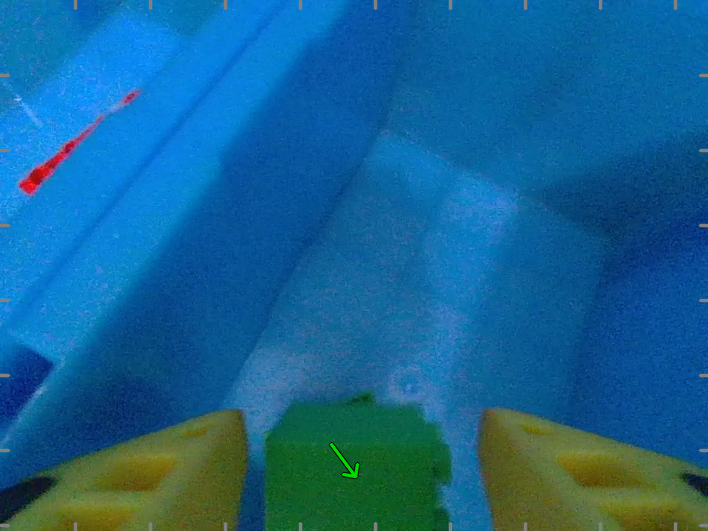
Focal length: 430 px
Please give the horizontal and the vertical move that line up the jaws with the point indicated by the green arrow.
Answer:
0.1 cm left; 0.7 cm down
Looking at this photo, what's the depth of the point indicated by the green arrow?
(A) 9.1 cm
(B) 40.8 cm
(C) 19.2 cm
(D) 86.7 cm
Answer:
A
